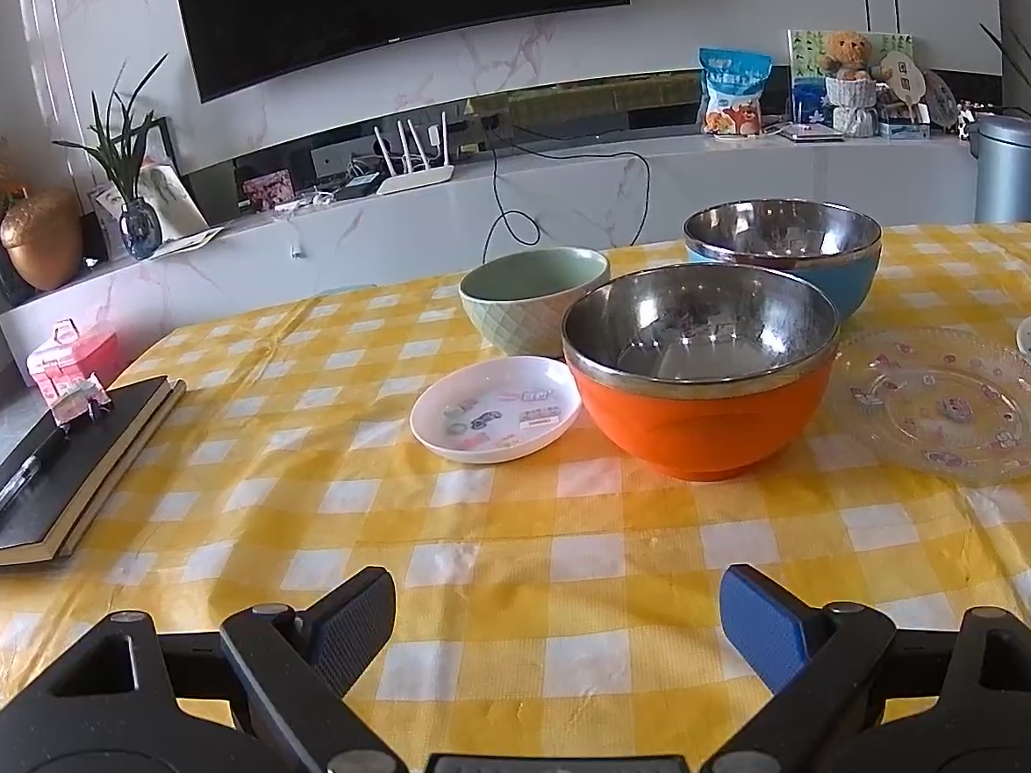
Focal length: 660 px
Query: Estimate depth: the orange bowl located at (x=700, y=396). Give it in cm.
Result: 24.4 centimetres
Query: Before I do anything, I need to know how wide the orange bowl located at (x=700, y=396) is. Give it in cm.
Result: 10.8 centimetres
